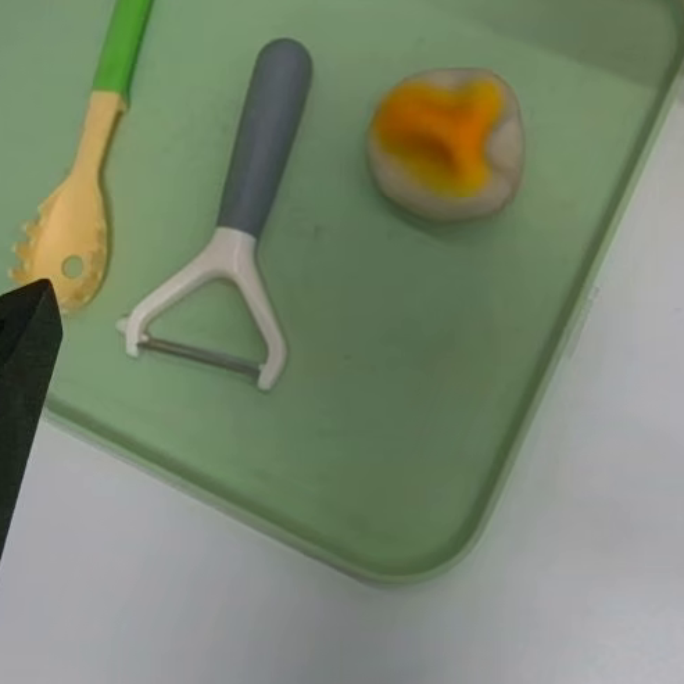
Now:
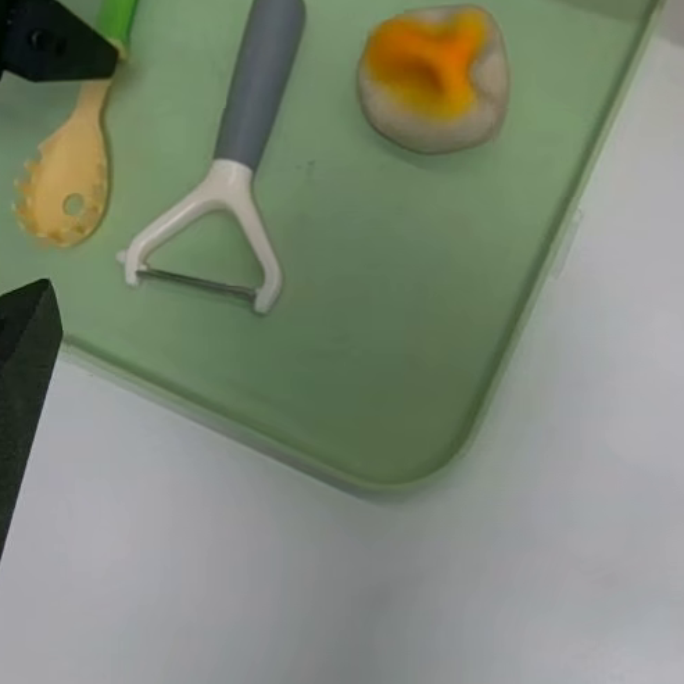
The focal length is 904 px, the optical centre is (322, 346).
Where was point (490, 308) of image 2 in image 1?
[501, 389]
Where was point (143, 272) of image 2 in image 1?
[144, 343]
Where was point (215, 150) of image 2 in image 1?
[218, 216]
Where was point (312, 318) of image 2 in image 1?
[318, 395]
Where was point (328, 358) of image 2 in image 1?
[334, 438]
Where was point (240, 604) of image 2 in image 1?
out of view
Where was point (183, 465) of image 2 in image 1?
[186, 546]
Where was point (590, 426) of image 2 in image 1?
[602, 516]
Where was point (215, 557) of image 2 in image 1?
[218, 642]
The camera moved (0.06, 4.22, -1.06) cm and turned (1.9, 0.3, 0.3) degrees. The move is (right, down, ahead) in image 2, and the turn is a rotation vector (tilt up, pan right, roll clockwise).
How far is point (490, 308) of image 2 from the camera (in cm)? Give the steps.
Match in image 1: (501, 389)
Lens distortion: small
With the camera's turn undone = (501, 389) rotated by (-1.9, -0.3, -0.3) degrees = (497, 418)
Shift in y = 418 - 308 = 110 px
Pixels from centre = 418 - 346 = 72 px
Depth = (focal length × move down - pixels from centre × move ahead) / shift = (904 × 4.22 - 72 × (-1.06)) / 110 = (3814.88 - (-76.32)) / 110 = 3891.2 / 110 = 35.4 cm
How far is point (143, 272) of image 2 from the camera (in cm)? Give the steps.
Match in image 1: (144, 343)
Lens distortion: small
With the camera's turn undone = (144, 343) rotated by (-1.9, -0.3, -0.3) degrees = (139, 374)
Shift in y = 374 - 272 = 102 px
Pixels from centre = 374 - 346 = 28 px
Depth = (focal length × move down - pixels from centre × move ahead) / shift = (904 × 4.22 - 28 × (-1.06)) / 102 = (3814.88 - (-29.68)) / 102 = 3844.56 / 102 = 37.7 cm
